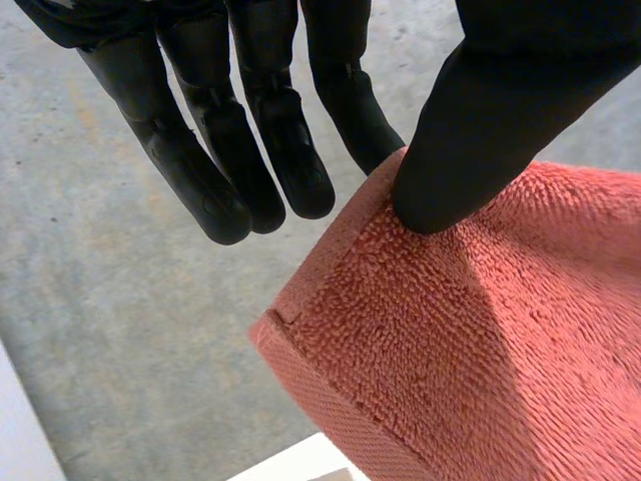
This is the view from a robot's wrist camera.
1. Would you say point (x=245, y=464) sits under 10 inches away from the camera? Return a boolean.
false
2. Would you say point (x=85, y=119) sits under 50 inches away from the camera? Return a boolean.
true
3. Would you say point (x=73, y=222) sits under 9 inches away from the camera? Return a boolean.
false
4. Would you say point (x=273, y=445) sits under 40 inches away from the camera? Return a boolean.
true
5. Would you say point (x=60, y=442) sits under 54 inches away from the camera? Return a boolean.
true
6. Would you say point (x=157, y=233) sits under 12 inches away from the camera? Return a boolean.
false
